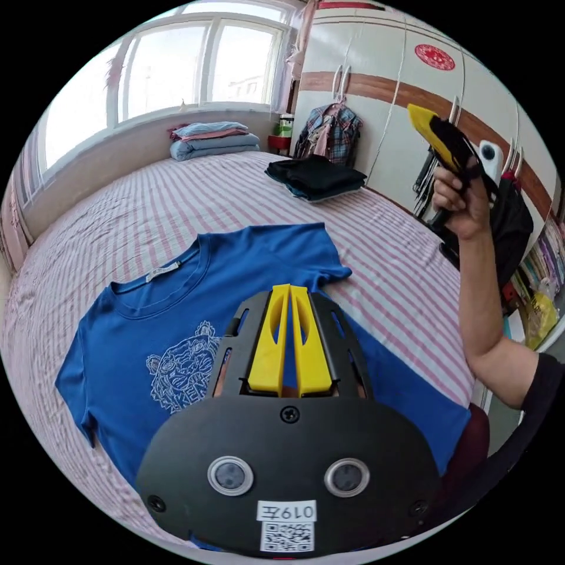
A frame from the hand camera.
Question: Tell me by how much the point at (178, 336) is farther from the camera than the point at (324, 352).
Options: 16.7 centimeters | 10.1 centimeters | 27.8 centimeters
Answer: 16.7 centimeters

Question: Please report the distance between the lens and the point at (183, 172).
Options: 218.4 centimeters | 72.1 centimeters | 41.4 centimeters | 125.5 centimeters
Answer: 72.1 centimeters

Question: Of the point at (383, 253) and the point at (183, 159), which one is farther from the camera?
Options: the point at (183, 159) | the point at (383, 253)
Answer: the point at (183, 159)

